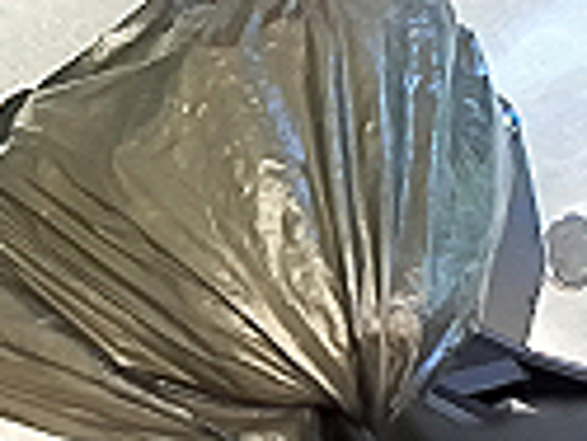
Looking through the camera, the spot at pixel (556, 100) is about 114.0 cm away.
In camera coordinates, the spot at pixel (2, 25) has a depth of 63.1 cm.
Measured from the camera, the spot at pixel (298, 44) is 14.8 cm away.
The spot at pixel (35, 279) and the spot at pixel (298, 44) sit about 12.2 cm from each other.
